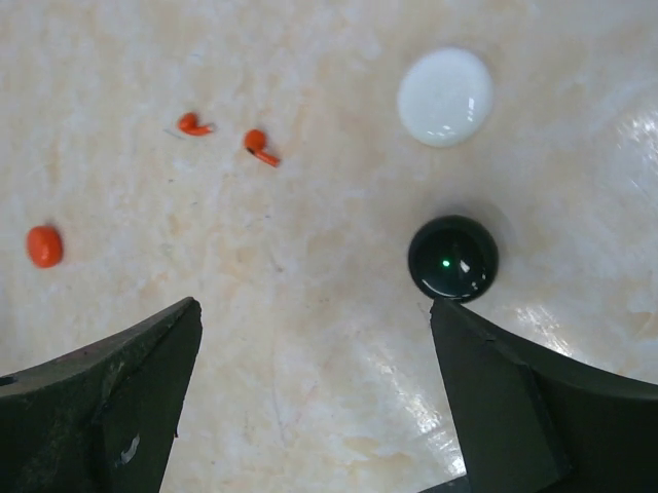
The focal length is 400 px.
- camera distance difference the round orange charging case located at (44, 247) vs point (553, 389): 37.1cm.
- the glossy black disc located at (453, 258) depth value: 21.1cm.
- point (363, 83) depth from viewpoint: 24.6cm.
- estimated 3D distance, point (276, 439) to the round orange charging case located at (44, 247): 33.6cm.
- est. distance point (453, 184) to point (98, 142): 35.0cm.
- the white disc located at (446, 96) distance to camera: 20.4cm.
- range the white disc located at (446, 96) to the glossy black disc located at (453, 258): 8.3cm.
